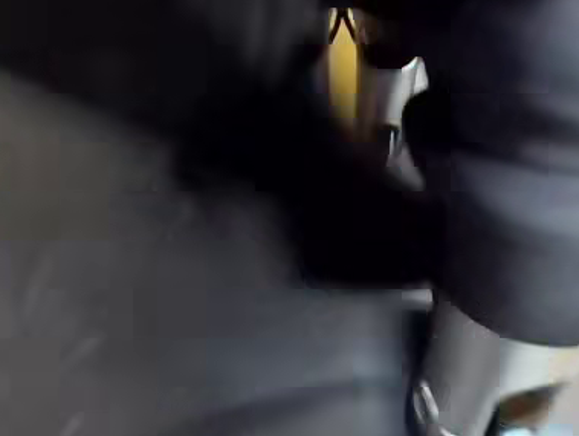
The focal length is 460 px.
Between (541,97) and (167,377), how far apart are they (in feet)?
0.358

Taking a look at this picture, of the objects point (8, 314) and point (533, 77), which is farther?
point (8, 314)

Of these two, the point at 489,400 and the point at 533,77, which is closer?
the point at 533,77

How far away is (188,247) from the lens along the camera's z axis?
5.37 inches

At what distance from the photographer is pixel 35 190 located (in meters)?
0.125

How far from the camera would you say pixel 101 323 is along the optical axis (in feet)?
0.399

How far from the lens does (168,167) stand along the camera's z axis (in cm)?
14.0

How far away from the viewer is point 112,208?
0.428 ft

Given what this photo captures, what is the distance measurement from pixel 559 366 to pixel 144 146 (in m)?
0.138

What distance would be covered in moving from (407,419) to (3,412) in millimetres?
112

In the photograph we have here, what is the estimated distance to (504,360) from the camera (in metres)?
0.115

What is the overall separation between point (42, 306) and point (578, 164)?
12.4 centimetres

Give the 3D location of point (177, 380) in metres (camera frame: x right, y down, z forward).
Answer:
(-0.029, 0.043, 0.124)

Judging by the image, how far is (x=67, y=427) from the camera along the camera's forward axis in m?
0.114

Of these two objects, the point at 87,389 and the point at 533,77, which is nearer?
the point at 533,77

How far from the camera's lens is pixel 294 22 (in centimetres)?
15.7

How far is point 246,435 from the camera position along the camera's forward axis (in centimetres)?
12.7

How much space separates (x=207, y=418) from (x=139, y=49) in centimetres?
10.0

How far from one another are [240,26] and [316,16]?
0.089ft

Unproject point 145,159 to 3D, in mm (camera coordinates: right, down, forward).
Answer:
(-38, -15, 138)

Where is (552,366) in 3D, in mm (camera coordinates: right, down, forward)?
(75, 42, 119)
